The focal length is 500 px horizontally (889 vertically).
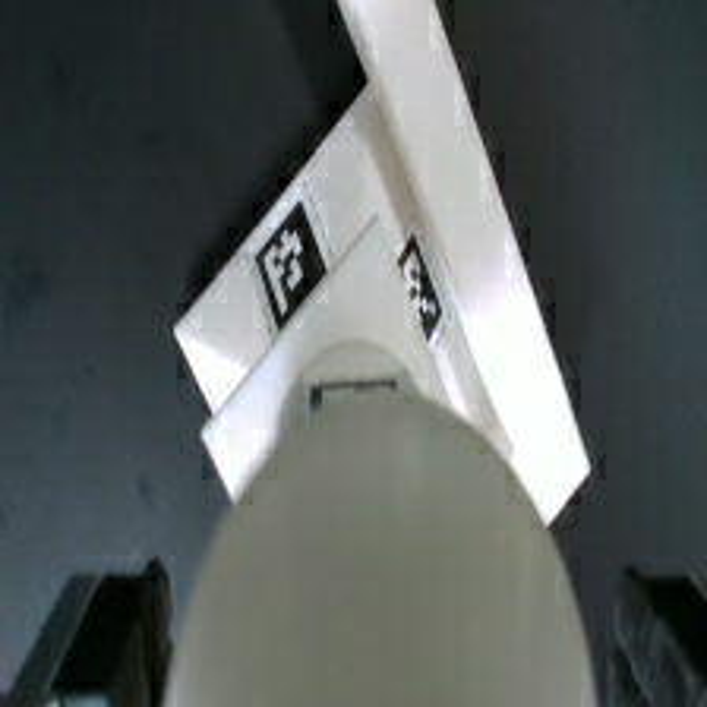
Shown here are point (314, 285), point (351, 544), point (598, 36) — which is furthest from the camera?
point (598, 36)

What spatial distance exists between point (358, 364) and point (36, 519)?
145 mm

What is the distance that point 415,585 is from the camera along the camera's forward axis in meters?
0.070

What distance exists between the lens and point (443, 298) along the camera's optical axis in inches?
7.15

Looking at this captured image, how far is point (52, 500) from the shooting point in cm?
19.1

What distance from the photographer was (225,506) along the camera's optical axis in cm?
19.8

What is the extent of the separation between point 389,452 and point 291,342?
0.057m

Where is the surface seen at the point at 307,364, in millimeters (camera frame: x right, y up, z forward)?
(-13, -2, 128)

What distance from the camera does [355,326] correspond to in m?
0.128

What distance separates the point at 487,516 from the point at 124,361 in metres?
0.156

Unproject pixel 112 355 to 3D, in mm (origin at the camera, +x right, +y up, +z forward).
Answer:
(-92, -2, 186)

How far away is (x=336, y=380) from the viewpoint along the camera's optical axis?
0.122 metres

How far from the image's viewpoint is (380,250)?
12.7cm

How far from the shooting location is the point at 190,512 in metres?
0.197

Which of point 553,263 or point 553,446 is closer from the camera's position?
point 553,446

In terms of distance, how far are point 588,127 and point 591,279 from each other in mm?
33

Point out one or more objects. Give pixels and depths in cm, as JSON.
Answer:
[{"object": "bulb", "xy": [364, 569], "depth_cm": 7.1}]

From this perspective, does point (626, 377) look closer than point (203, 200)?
No
